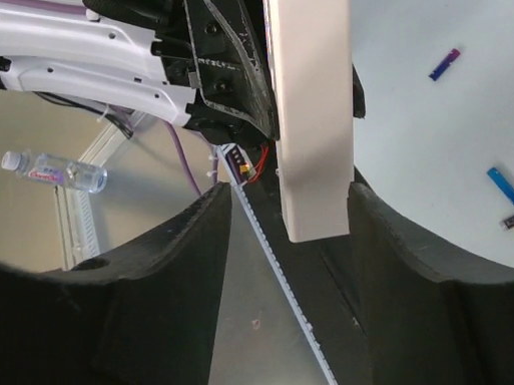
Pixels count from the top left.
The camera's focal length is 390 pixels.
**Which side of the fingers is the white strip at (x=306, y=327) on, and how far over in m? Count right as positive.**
0.018

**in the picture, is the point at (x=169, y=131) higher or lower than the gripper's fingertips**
higher

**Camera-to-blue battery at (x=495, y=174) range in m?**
0.395

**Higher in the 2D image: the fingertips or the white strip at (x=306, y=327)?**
the fingertips

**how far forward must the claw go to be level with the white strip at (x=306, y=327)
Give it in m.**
0.046

